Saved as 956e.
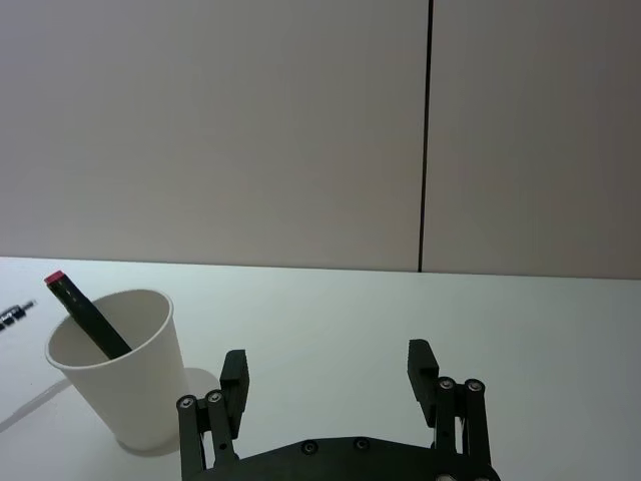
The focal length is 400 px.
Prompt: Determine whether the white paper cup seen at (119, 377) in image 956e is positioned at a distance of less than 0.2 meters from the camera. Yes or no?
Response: No

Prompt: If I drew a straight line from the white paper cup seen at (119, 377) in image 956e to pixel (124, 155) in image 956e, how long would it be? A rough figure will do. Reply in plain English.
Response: About 0.32 meters.

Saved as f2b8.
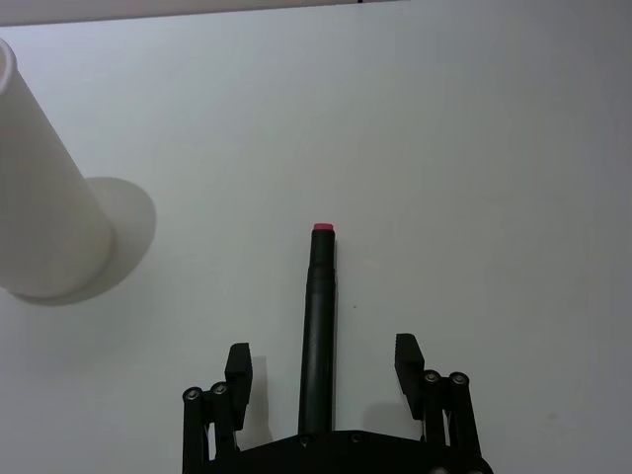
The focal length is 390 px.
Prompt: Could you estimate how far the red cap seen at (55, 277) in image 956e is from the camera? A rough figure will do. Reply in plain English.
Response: Close to 0.30 meters.

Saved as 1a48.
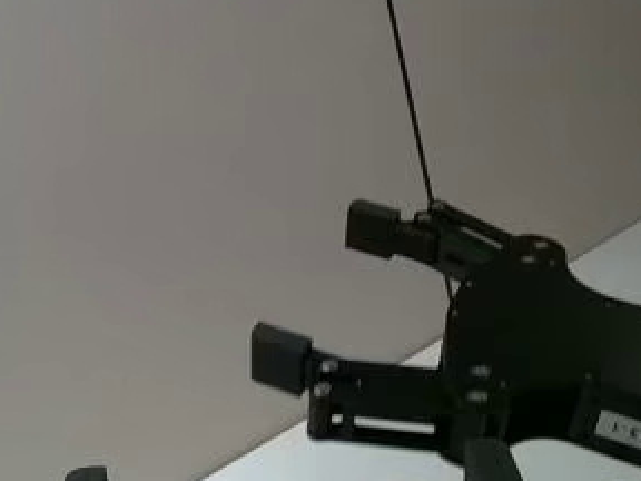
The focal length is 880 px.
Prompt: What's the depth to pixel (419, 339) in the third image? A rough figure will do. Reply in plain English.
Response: Roughly 0.63 meters.

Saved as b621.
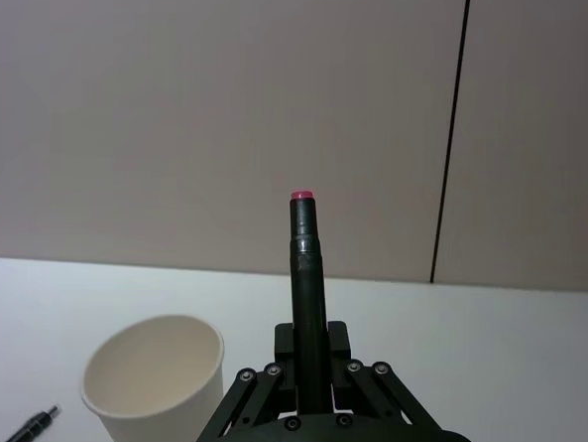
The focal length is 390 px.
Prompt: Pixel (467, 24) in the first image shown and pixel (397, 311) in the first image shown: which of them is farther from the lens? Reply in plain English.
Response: That's pixel (397, 311) in the first image shown.

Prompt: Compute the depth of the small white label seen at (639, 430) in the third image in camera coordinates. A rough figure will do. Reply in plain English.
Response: The small white label seen at (639, 430) in the third image sits about 0.21 meters away.

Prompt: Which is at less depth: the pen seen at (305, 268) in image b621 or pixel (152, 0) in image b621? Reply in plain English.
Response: The pen seen at (305, 268) in image b621 is in front.

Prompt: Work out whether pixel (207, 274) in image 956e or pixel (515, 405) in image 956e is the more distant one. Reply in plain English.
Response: I'd go with pixel (207, 274) in image 956e.

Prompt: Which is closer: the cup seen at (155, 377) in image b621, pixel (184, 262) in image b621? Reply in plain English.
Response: Going with the cup seen at (155, 377) in image b621.

